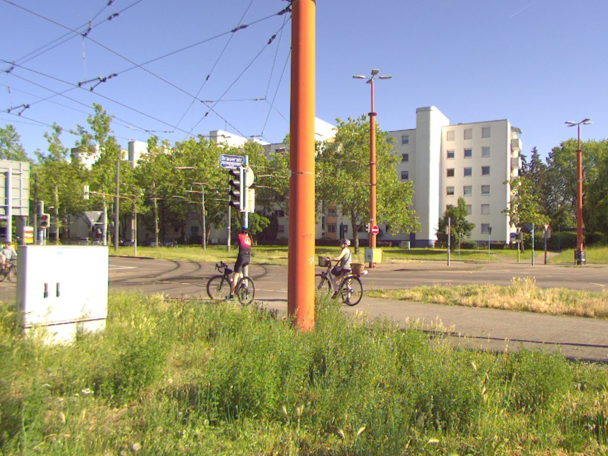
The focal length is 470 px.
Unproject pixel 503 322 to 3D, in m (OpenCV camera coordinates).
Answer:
(3.72, 1.69, 8.60)

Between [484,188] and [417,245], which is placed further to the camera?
[484,188]

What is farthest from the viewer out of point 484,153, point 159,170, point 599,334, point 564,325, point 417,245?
point 484,153

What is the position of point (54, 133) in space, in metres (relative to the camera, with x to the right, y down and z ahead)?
(-26.59, -9.65, 51.97)

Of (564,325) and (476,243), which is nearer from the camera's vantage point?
(564,325)

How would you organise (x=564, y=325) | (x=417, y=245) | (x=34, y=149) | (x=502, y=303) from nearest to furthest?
(x=564, y=325) < (x=502, y=303) < (x=34, y=149) < (x=417, y=245)

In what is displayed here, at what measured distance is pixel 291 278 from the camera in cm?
759

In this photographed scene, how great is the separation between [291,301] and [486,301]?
241 inches

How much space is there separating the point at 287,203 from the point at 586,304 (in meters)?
7.27

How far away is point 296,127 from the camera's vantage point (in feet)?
25.1

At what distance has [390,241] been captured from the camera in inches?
2864

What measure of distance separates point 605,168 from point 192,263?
72384 mm

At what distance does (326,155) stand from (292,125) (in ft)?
161

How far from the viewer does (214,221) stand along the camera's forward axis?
76.2 m

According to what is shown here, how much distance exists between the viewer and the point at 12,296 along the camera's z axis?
22.3ft

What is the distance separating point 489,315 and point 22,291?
832 centimetres

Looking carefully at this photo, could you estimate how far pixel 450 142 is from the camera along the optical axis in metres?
72.3

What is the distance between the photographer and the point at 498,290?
12514mm

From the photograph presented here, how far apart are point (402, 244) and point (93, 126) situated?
4123cm

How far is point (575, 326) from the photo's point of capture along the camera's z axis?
815 centimetres

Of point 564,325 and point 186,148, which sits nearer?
point 564,325

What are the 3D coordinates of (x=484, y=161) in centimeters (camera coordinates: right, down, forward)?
(2712, -958, 6958)

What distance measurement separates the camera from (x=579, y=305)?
10214 mm
